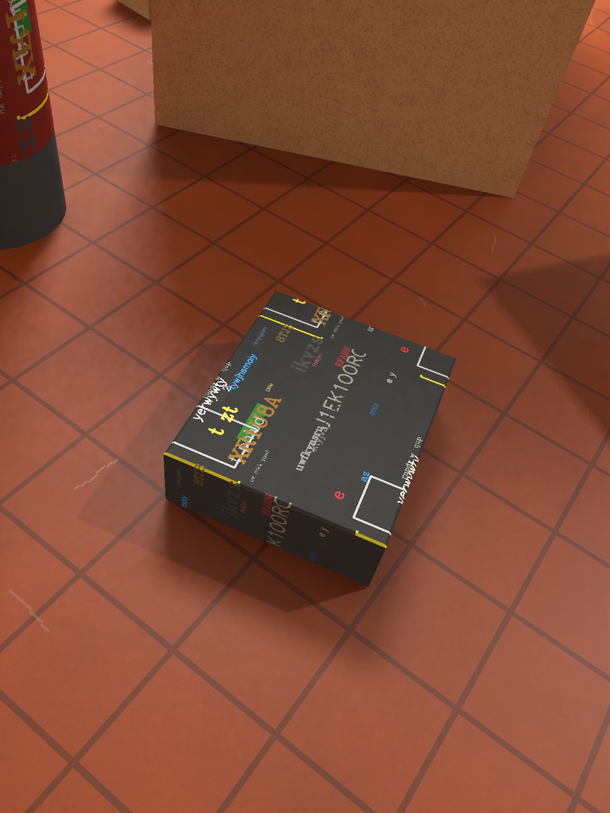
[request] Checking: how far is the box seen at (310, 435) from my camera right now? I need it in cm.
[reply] 22.8 cm
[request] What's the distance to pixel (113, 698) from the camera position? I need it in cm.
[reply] 19.6 cm
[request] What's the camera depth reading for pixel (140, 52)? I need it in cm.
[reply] 43.5 cm
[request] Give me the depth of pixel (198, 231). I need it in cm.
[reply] 33.1 cm
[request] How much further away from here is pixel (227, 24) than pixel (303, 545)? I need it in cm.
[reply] 11.6 cm
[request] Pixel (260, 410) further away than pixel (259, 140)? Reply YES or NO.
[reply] NO
